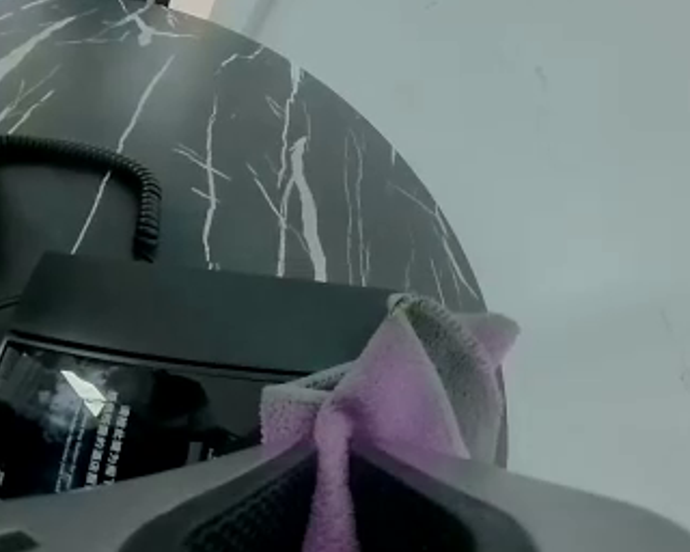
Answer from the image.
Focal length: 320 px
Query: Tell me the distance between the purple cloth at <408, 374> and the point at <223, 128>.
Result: Roughly 11.7 inches.
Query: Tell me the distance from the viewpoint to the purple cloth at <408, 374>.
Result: Looks like 4.6 inches.
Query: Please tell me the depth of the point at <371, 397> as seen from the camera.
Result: 4.6 inches from the camera.
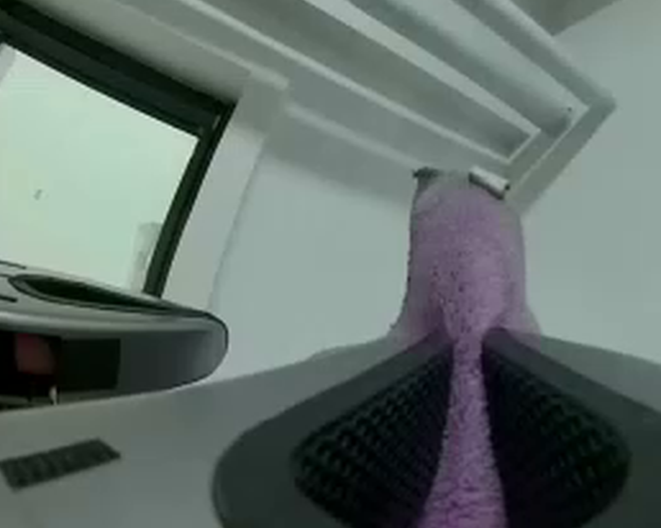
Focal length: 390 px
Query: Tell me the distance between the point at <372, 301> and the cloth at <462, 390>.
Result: Roughly 42.6 inches.
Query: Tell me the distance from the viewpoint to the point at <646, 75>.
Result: Looks like 31.4 inches.
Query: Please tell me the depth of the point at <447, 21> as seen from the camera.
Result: 36.4 inches from the camera.
